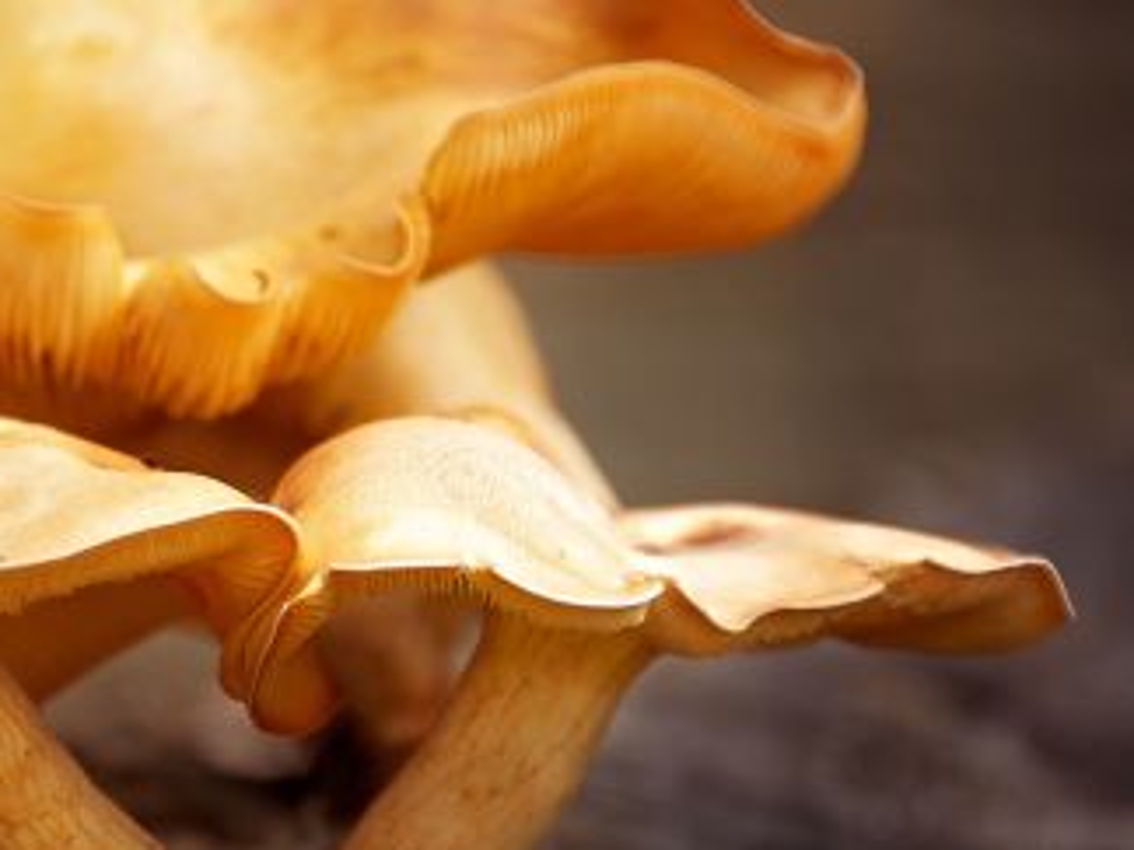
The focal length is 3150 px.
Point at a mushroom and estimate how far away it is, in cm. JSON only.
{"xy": [554, 645], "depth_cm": 27.5}
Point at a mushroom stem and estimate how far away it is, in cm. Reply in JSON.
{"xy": [29, 795], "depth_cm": 27.0}
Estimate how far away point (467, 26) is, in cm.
30.7
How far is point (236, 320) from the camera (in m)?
0.276
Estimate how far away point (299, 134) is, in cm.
30.3
